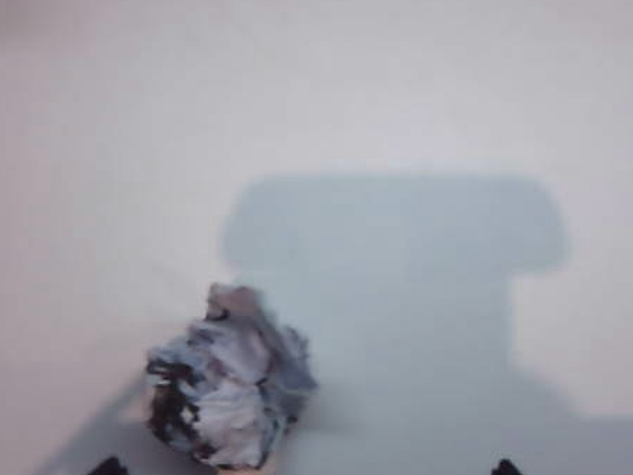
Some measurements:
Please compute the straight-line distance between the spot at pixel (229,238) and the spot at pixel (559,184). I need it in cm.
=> Estimated: 8.7 centimetres.
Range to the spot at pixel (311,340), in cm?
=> The depth is 15.7 centimetres.
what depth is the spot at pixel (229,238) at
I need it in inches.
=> The depth is 6.4 inches.
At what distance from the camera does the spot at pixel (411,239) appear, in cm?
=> The depth is 16.2 centimetres.
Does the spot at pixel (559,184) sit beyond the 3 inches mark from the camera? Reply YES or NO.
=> YES
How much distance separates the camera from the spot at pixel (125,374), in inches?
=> Looks like 6.2 inches.
